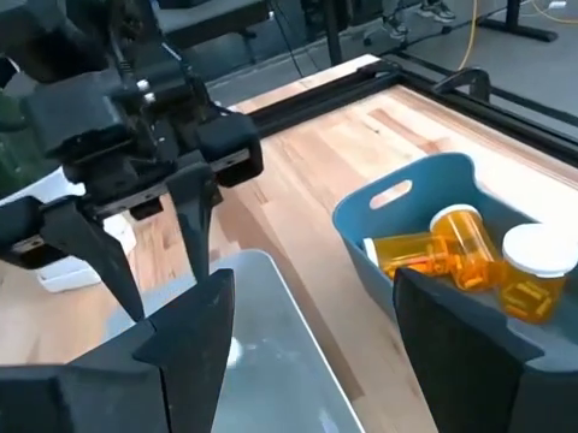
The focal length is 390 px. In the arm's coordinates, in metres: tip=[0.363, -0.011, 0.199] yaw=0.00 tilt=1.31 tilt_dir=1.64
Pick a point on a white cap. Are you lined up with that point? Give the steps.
White cap: at (541, 251)
Spot straight below the gripper: below the image
Error right in the image ≈ 0.140 m
Error up in the image ≈ 0.132 m
Image right, in the arm's axes = (cos(yaw), sin(yaw)) = (cos(0.00), sin(0.00)) = (1.000, 0.000)
Image up, in the arm's axes = (-sin(yaw), cos(yaw)) = (0.000, 1.000)
Move = error right · image right + error up · image up = 0.140 · (1.000, 0.000) + 0.132 · (0.000, 1.000) = (0.140, 0.132) m
New position = tip + move = (0.363, -0.011) + (0.140, 0.132) = (0.503, 0.121) m
Distance to move = √(0.140² + 0.132²) = 0.192 m
Lined up (within 0.02 m)? 0.192 ≥ 0.02, so no
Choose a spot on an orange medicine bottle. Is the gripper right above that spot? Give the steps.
Orange medicine bottle: at (458, 223)
Spot straight below the gripper: below the image
Error right in the image ≈ 0.104 m
Error up in the image ≈ 0.196 m
Image right, in the arm's axes = (cos(yaw), sin(yaw)) = (cos(0.00), sin(0.00)) = (1.000, 0.000)
Image up, in the arm's axes = (-sin(yaw), cos(yaw)) = (0.000, 1.000)
Move = error right · image right + error up · image up = 0.104 · (1.000, 0.000) + 0.196 · (0.000, 1.000) = (0.104, 0.196) m
New position = tip + move = (0.363, -0.011) + (0.104, 0.196) = (0.467, 0.185) m
Distance to move = √(0.104² + 0.196²) = 0.222 m
Lined up (within 0.02 m)? 0.222 ≥ 0.02, so no
